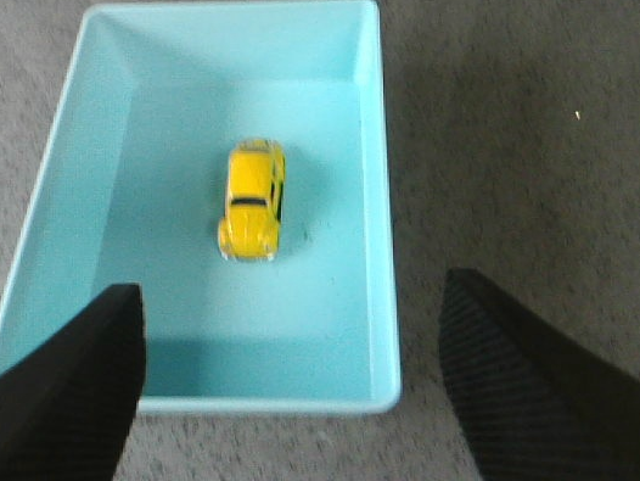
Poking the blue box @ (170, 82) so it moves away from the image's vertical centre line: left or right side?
right
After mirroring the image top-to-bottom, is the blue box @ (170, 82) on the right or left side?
left
